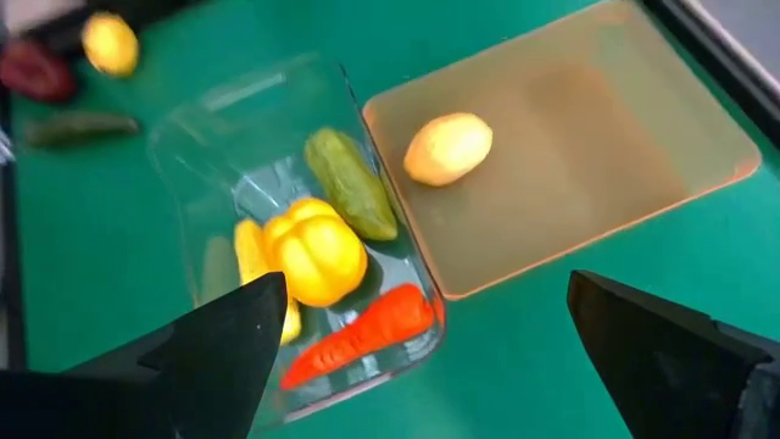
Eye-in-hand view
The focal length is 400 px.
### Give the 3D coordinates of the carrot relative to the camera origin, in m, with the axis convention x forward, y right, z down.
0.313, -0.026, 0.089

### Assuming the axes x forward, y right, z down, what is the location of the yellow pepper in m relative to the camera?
0.288, -0.057, 0.021

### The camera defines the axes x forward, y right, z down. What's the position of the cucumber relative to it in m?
0.334, -0.038, -0.031

